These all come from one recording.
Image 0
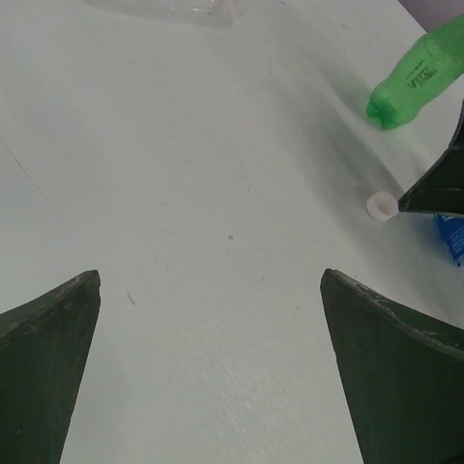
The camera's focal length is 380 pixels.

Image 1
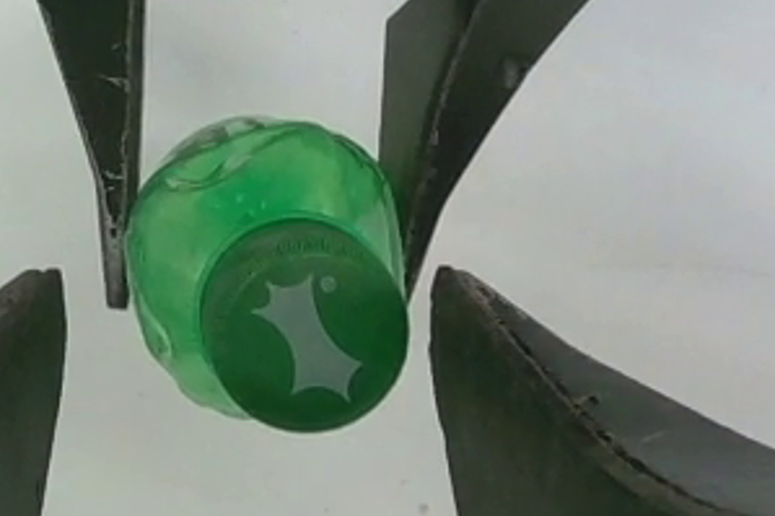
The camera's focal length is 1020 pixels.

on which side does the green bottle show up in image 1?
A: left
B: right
A: left
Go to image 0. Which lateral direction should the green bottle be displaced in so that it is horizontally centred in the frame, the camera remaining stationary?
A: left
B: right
A: left
